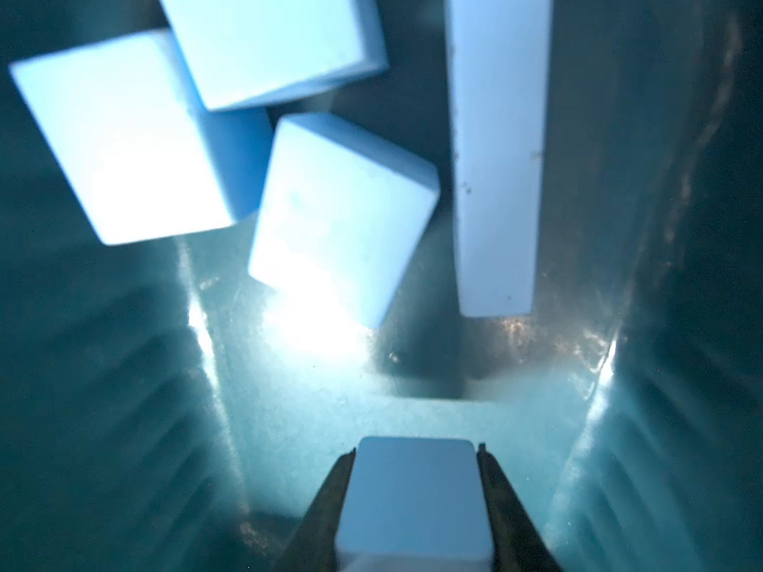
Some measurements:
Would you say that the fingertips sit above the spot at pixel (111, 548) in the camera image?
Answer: Yes.
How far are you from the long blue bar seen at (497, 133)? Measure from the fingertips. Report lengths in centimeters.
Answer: Around 8.3cm, I'd say.
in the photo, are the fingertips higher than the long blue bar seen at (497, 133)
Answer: No.
